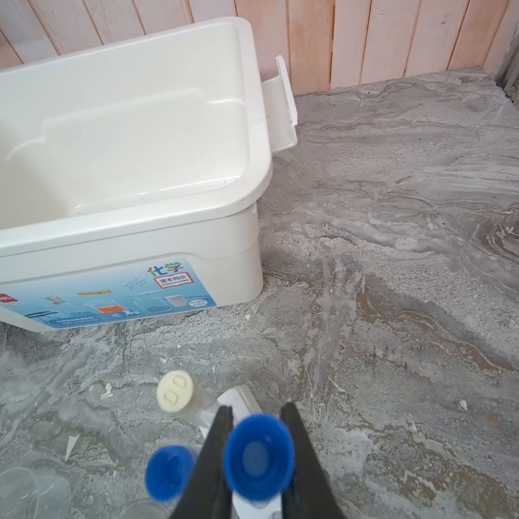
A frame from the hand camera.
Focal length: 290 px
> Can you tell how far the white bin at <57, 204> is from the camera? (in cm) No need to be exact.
Approximately 41 centimetres.
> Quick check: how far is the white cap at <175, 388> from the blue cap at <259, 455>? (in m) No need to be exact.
They're about 0.06 metres apart.
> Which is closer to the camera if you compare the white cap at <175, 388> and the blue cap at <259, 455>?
Pretty sure it's the blue cap.
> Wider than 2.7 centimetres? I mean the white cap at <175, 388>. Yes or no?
no
